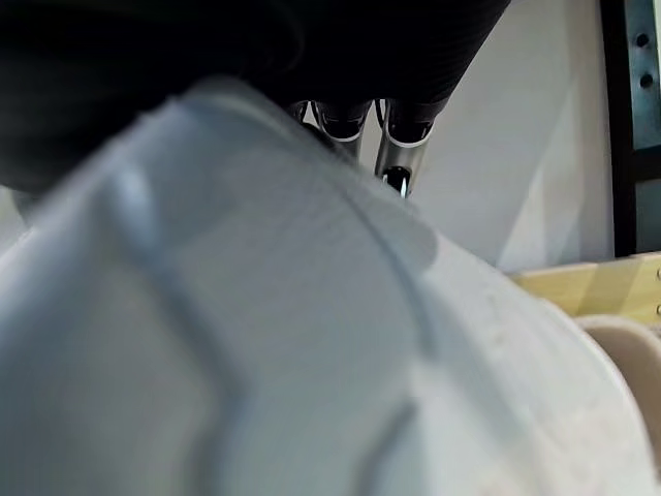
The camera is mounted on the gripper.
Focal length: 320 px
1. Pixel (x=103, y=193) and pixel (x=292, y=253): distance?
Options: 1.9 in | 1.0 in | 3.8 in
1.9 in
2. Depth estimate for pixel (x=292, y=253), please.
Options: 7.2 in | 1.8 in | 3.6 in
3.6 in
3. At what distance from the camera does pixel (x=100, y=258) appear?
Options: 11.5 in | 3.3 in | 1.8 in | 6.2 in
3.3 in
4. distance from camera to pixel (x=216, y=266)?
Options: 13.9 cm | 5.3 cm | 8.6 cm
8.6 cm
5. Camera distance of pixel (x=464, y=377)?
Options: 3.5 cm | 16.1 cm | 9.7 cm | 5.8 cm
9.7 cm
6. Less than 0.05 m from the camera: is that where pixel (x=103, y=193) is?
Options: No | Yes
No
